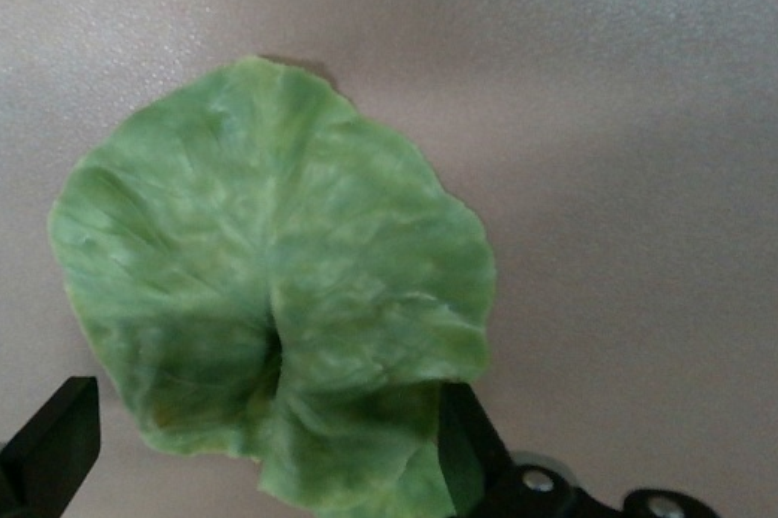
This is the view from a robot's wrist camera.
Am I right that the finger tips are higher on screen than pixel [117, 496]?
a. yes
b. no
a
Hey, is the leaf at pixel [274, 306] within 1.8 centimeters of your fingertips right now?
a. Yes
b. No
b
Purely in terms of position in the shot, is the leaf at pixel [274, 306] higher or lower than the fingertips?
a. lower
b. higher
b
